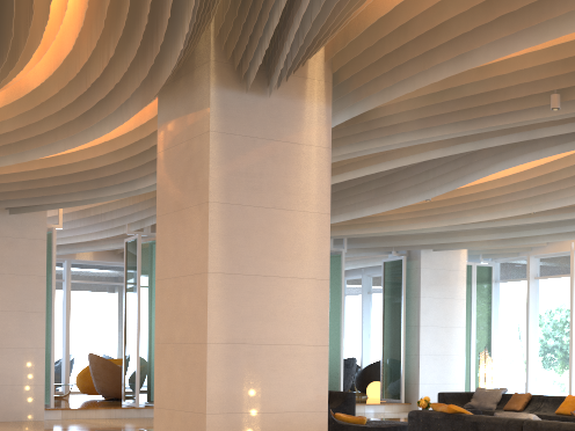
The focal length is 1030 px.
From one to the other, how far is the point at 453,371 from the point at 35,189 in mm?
10111

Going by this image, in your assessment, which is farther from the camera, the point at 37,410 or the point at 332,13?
the point at 37,410

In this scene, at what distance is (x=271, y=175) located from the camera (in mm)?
9609

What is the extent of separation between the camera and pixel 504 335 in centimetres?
2339

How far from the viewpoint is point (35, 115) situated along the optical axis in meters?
12.1

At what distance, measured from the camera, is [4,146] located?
1329cm

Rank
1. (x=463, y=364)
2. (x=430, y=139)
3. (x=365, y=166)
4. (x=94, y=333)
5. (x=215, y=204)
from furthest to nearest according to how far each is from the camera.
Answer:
(x=94, y=333) → (x=463, y=364) → (x=365, y=166) → (x=430, y=139) → (x=215, y=204)

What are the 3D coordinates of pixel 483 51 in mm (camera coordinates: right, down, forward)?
(1575, -1304, 8371)

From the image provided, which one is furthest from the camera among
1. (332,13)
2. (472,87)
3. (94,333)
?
(94,333)

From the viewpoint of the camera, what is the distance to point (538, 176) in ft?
50.1

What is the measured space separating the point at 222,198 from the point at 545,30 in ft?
10.5

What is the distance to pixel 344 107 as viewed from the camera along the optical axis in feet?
33.8

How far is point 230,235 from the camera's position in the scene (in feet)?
30.6

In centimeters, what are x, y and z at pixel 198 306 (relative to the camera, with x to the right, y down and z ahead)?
(-79, 82, 931)

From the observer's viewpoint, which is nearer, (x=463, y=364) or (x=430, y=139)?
(x=430, y=139)

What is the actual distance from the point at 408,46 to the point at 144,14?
86.2 inches

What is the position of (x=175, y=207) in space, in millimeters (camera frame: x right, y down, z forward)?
(-1048, -59, 9945)

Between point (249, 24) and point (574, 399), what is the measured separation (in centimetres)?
926

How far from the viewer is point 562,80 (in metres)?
9.61

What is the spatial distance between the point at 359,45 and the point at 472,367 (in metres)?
14.9

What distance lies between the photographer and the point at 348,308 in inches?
1164

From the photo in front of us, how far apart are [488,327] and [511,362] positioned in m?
0.97
